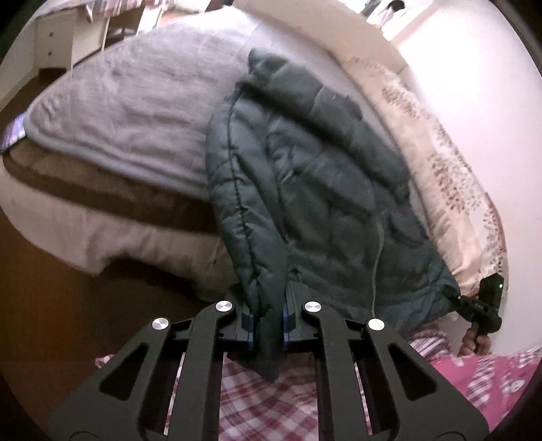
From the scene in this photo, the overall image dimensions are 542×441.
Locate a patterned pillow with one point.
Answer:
(451,176)

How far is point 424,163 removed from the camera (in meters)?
0.681

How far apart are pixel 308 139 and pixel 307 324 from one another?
0.780 feet

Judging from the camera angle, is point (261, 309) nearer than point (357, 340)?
No

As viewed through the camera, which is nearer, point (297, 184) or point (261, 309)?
point (261, 309)

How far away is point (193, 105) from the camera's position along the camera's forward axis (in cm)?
24.5

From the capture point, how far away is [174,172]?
0.187 m

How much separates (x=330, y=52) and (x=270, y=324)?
225.4cm

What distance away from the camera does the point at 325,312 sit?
7.3cm

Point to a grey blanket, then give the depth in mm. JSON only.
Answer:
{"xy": [136, 112], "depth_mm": 190}

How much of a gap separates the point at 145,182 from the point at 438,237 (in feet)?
2.690

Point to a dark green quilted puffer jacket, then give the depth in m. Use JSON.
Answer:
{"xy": [314, 190], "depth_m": 0.214}

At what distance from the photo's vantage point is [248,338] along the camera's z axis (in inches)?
2.63

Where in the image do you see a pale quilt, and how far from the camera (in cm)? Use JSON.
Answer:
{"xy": [112, 233], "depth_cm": 13.8}

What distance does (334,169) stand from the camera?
24.2 cm

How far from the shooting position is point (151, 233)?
16.0cm

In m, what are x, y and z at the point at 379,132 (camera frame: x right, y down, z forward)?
(0.452, -0.346, 0.709)

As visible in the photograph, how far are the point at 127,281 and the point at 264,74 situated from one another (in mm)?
316

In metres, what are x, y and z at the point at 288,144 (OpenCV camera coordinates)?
(0.023, -0.084, 0.227)

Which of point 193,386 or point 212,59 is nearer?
point 193,386

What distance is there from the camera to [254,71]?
0.255 metres
